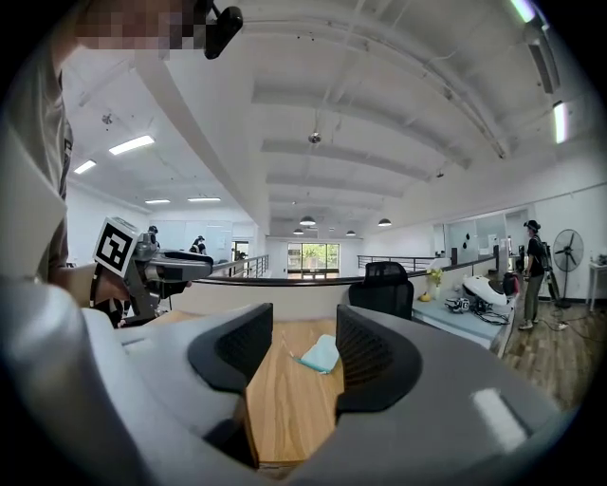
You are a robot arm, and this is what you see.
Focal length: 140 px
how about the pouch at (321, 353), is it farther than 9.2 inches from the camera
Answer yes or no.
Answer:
yes
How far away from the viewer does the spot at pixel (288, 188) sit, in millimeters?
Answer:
That's 5163 millimeters.
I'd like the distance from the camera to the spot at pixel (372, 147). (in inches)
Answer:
The camera is 121.5 inches from the spot at pixel (372, 147).
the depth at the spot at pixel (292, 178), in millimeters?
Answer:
Looks like 4660 millimeters.
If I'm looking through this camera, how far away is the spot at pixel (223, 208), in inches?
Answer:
Close to 208.3 inches.
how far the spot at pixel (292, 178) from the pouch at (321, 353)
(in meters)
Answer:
Best guess: 4.853 meters.
